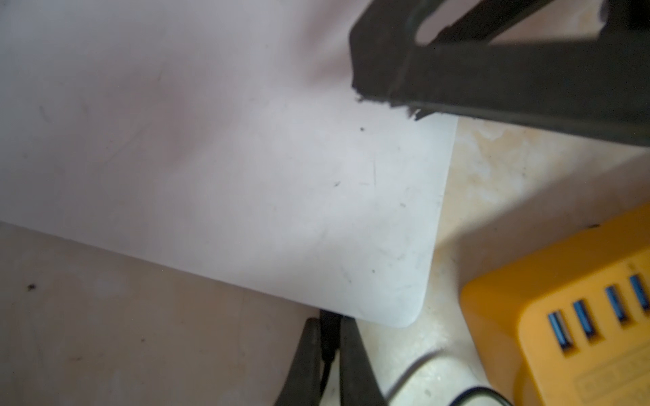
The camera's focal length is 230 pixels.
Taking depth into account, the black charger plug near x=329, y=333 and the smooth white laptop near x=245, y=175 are 0.069 meters apart.
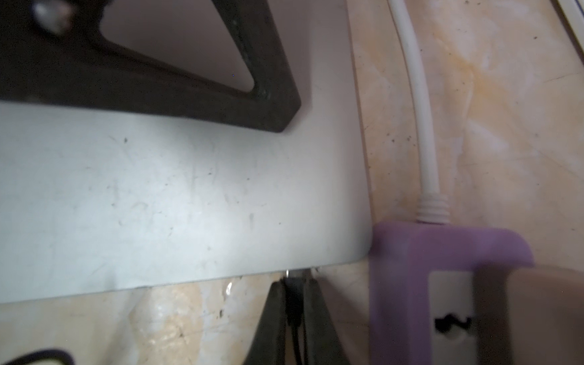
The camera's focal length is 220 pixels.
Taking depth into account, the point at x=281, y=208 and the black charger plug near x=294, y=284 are 0.031 meters apart.
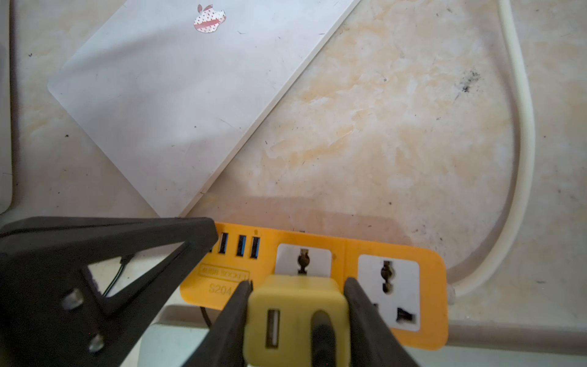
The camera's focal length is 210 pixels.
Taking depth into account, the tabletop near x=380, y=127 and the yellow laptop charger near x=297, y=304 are 0.144 meters apart.
